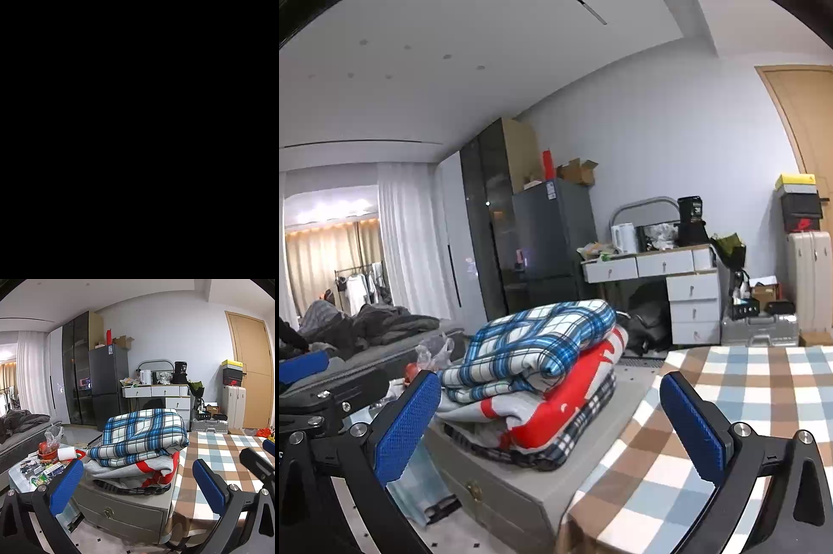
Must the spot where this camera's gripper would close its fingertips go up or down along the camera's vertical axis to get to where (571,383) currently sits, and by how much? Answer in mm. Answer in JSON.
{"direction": "down", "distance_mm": 75}

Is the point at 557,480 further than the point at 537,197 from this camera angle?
No

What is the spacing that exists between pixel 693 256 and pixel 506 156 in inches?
64.66

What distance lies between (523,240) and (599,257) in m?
0.611

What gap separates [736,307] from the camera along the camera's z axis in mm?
1039

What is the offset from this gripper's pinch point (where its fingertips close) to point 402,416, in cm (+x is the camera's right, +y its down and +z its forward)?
(-5.3, 0.3, -5.4)

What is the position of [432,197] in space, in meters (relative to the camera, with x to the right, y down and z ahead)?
(-1.446, -0.962, 2.784)

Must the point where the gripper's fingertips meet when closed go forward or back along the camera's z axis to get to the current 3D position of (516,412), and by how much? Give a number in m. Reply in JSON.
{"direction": "forward", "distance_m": 0.101}

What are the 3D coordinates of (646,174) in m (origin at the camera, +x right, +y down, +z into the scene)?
(0.680, -0.778, 1.793)

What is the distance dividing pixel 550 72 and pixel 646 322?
6.821ft

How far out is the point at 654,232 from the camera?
5.320 feet

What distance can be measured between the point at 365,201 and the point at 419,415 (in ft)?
11.932

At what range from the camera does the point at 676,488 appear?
0.759 feet

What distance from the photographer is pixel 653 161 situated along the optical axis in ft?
5.704

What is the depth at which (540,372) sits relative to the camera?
9.18 inches

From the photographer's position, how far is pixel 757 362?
0.473 meters

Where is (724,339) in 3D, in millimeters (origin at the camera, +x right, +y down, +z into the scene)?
(843, 292, 1090)

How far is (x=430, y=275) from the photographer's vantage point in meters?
2.714

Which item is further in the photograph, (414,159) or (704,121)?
(414,159)

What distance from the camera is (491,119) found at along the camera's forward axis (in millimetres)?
2237

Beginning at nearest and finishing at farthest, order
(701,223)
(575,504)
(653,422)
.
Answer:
(575,504) → (653,422) → (701,223)

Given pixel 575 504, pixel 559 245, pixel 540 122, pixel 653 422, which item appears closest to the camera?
pixel 575 504

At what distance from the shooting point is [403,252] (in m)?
2.479

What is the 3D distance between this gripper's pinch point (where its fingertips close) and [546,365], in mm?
106

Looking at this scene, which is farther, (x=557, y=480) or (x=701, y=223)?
(x=701, y=223)

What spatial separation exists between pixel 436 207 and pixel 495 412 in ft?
9.921

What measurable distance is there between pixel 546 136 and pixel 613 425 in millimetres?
2472
